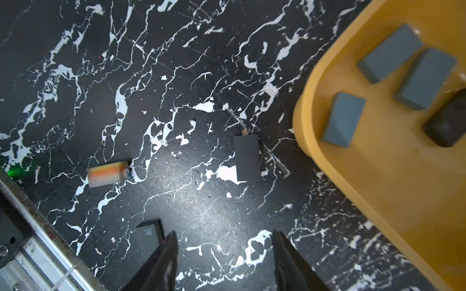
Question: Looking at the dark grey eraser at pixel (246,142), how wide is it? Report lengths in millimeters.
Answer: 24 millimeters

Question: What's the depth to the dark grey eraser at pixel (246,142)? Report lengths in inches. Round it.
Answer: 6 inches

